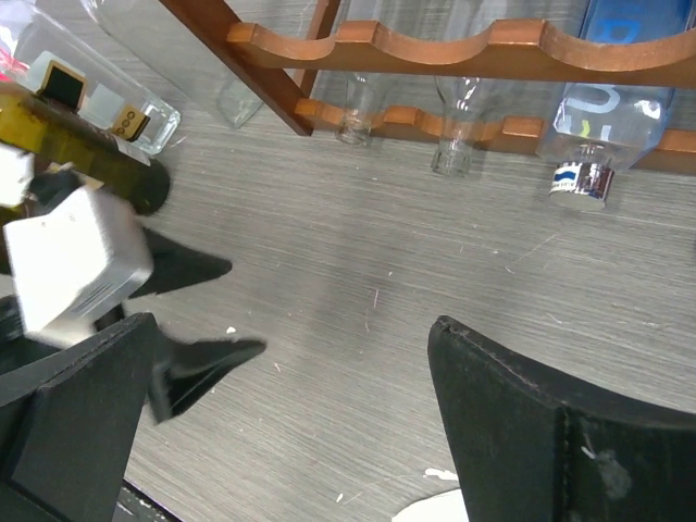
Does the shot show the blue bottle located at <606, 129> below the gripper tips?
no
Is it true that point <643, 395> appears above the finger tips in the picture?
no
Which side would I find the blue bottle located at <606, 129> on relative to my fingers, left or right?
right
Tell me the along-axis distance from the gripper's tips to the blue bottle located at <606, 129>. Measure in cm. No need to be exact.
16cm
